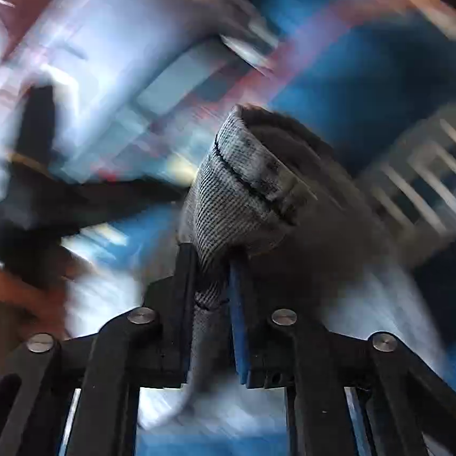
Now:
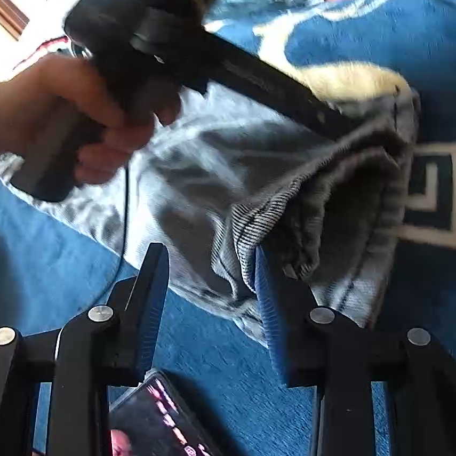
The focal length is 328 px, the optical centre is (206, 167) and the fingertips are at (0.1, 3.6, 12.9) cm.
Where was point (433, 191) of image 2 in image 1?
[395, 209]
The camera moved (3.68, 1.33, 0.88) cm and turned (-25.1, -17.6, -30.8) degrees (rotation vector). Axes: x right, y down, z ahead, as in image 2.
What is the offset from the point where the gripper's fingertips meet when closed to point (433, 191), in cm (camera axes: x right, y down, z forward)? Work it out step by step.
In image 1: (395, 209)
Lens distortion: too large to triangulate
Depth by eye ≈ 13.5 cm
Right of the camera ≈ 11.3 cm
Down from the camera ≈ 1.2 cm
From the fingertips = (right, down, depth) - fingertips = (11.3, 1.2, 13.5) - (0.1, 3.6, 12.9) = (11.2, -2.4, 0.6) cm
Is that point where the fingertips would close? no
